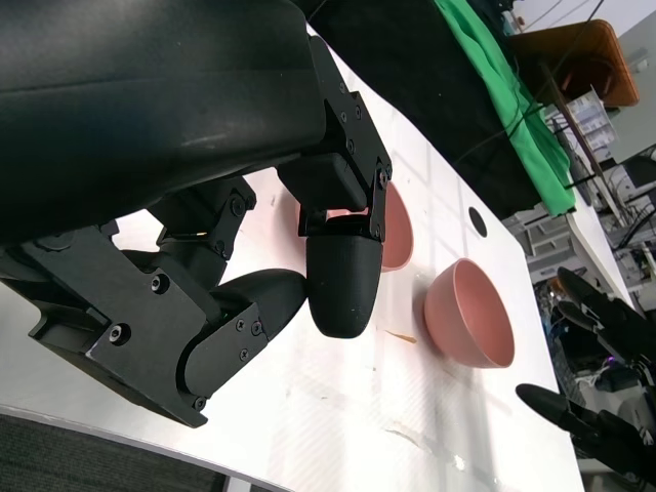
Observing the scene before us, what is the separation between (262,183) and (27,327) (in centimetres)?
19.6

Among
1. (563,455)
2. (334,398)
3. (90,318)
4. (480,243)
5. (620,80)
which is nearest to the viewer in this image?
(90,318)

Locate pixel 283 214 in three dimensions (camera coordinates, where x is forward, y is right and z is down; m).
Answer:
(0.343, -0.042, -0.026)

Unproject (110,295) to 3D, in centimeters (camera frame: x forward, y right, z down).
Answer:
(7.8, -4.3, 1.0)

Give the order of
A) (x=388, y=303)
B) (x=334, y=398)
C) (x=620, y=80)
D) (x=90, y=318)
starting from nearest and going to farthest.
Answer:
(x=90, y=318) < (x=334, y=398) < (x=388, y=303) < (x=620, y=80)

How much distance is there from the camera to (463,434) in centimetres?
40.2

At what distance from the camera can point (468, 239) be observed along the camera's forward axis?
628 mm

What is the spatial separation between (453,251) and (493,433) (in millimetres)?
233

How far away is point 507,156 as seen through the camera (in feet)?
3.10

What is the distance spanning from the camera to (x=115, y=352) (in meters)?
0.08

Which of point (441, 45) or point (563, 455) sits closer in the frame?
point (563, 455)

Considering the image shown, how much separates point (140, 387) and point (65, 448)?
0.79 metres

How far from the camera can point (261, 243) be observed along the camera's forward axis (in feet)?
1.02

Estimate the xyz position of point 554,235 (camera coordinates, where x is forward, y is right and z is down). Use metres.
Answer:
(1.330, 0.726, -0.036)

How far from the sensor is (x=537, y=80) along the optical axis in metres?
1.04

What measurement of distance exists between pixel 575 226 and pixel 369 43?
34.20 inches

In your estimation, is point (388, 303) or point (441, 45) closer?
point (388, 303)

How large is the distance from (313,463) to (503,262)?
1.793 ft

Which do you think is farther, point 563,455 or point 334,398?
point 563,455

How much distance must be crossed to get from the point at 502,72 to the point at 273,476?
0.91m

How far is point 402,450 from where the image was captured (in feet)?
1.09

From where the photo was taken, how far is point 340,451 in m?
0.29

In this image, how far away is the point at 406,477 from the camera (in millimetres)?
322
